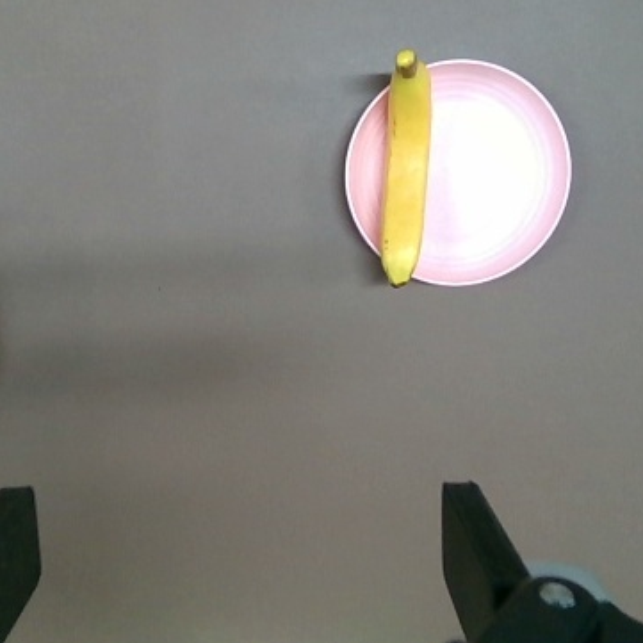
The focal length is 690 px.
To grasp the banana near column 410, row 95, the jaws have to slide right.
Measured along the approach axis, the fingertips are short of the banana by 405 mm.
